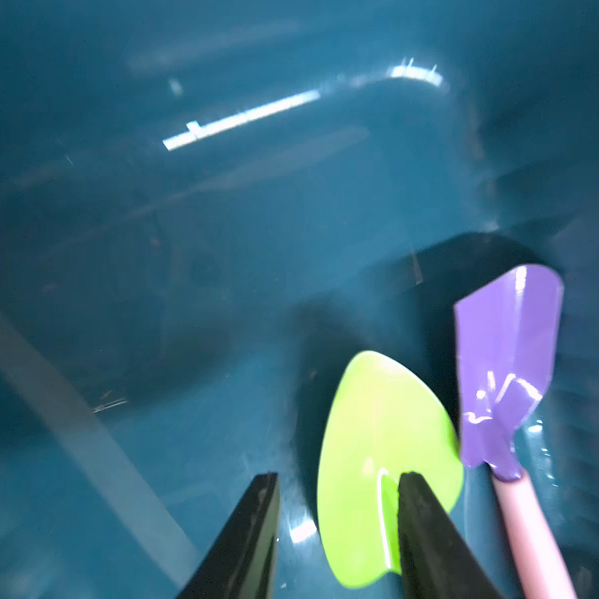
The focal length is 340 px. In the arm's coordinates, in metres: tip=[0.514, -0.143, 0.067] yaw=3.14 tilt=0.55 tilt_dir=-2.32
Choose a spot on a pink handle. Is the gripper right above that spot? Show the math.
Pink handle: at (542, 572)
Spot straight below the gripper: (297, 426)
Gap right in the picture ≈ 0.124 m
Gap up in the picture ≈ -0.087 m
Picture right, in the arm's axes = (cos(yaw), sin(yaw)) = (cos(3.14), sin(3.14)) = (-1.000, 0.002)
Picture up, in the arm's axes = (-sin(yaw), cos(yaw)) = (-0.002, -1.000)
Move = gap right × picture right + gap up × picture up = 0.124 × (-1.000, 0.002) + (-0.087) × (-0.002, -1.000) = (-0.124, 0.087) m
Goal = tip + move = (0.514, -0.143) + (-0.124, 0.087) = (0.390, -0.056) m
Length of the move = √((-0.124)² + 0.087²) = 0.151 m
Lined up (within 0.02 m)? 0.151 ≥ 0.02, so no
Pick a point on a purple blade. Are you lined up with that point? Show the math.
Purple blade: at (506, 319)
Spot straight below the gripper: (297, 426)
Gap right in the picture ≈ 0.092 m
Gap up in the picture ≈ 0.038 m
Picture right, in the arm's axes = (cos(yaw), sin(yaw)) = (cos(3.14), sin(3.14)) = (-1.000, 0.002)
Picture up, in the arm's axes = (-sin(yaw), cos(yaw)) = (-0.002, -1.000)
Move = gap right × picture right + gap up × picture up = 0.092 × (-1.000, 0.002) + 0.038 × (-0.002, -1.000) = (-0.092, -0.038) m
Goal = tip + move = (0.514, -0.143) + (-0.092, -0.038) = (0.422, -0.181) m
Length of the move = √((-0.092)² + (-0.038)²) = 0.100 m
Lined up (within 0.02 m)? 0.100 ≥ 0.02, so no
